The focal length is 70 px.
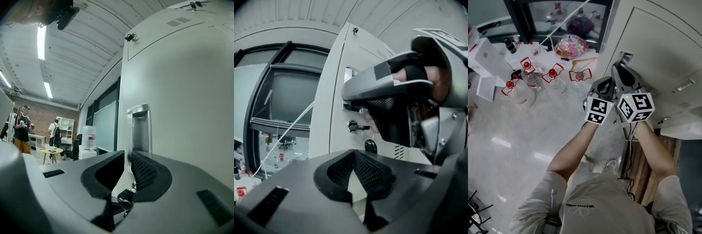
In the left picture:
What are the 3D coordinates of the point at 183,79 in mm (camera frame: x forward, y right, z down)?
(72, 103, -61)

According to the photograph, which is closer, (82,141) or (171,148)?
(171,148)

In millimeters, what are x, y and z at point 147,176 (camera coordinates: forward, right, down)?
(60, 32, 69)

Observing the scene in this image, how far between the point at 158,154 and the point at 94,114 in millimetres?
2838

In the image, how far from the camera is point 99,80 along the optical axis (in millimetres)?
1935

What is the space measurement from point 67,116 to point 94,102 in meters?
2.133

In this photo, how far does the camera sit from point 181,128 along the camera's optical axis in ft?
0.241

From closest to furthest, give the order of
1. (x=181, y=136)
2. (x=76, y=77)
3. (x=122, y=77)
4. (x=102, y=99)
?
(x=181, y=136)
(x=122, y=77)
(x=76, y=77)
(x=102, y=99)

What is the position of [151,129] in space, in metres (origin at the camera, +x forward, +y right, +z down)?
(0.101, 0.056, 0.021)

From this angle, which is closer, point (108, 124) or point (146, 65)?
point (146, 65)

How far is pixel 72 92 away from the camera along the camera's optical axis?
284.1 centimetres

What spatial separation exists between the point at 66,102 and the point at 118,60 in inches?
153.68

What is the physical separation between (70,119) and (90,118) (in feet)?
5.254

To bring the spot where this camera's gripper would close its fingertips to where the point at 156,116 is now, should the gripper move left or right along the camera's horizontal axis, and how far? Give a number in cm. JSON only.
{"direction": "right", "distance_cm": 5.4}

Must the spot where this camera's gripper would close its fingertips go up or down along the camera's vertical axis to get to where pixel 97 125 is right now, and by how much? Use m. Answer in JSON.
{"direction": "down", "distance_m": 0.234}

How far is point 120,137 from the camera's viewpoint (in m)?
0.141

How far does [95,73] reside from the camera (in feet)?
6.096

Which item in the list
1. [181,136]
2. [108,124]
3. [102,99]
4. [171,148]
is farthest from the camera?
[102,99]

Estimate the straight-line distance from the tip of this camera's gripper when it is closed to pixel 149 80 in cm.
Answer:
13.4

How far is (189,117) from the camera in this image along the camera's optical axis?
5.4 cm

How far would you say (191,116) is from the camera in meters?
0.052

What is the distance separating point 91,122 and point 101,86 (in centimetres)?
142.8

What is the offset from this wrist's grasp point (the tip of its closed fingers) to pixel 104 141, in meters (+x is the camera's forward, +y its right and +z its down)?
(1.698, -0.351, 0.585)

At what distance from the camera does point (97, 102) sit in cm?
286.6

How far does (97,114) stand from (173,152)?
101.48 inches

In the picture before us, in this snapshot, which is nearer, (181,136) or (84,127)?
(181,136)

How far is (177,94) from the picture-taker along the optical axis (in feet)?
0.264
